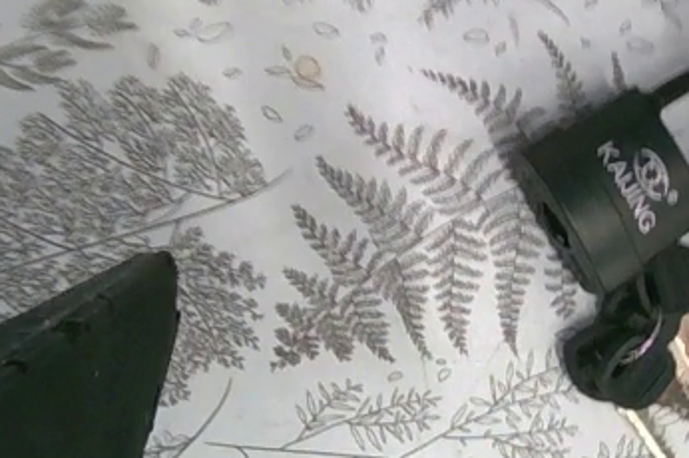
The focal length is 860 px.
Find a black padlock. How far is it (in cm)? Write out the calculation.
Location: (614, 192)
Opposite edges: (615, 100), (688, 232)
Size in pixels = √((688 - 615)² + (232 - 100)²) = 151 px
Physical size ≈ 5.1 cm
Depth = focal length × physical size / size in pixels = 860 × 5.1 / 151 = 29.0 cm
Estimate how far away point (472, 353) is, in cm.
29.6
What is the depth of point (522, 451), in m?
0.300
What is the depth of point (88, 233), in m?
0.274
